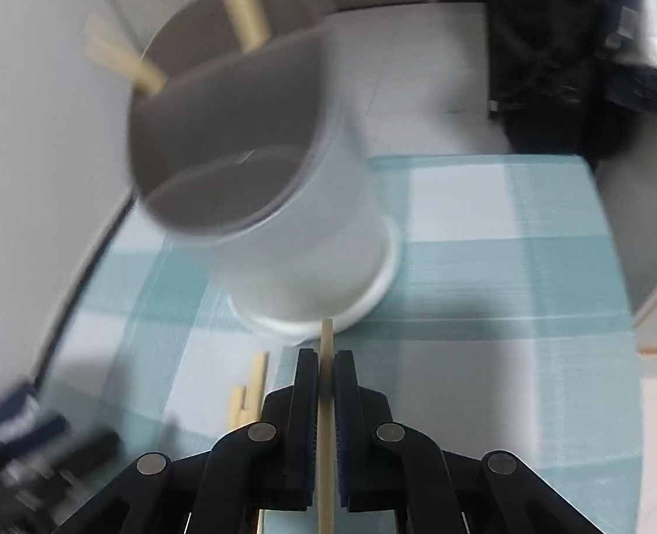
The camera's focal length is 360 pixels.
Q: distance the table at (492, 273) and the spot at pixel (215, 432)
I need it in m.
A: about 0.199 m
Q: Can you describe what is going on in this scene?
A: A black two-fingered gripper is holding a thin, light-coloured stick upright above a surface with a checked covering. Behind it is a pale cylindrical container on a white base, with more light-coloured sticks poking out of its top. Dark, blurry objects are visible at the lower left and in the upper right background.
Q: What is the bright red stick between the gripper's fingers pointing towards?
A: The stick between the fingers is not red; it is a pale, wood-like colour, and its tip points up towards the container.
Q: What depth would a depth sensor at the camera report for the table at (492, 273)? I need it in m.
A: about 0.210 m
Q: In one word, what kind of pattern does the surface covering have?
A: Checked
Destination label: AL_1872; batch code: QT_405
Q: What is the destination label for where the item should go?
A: The destination label is AL_1872.
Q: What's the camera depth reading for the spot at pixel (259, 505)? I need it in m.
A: about 0.067 m
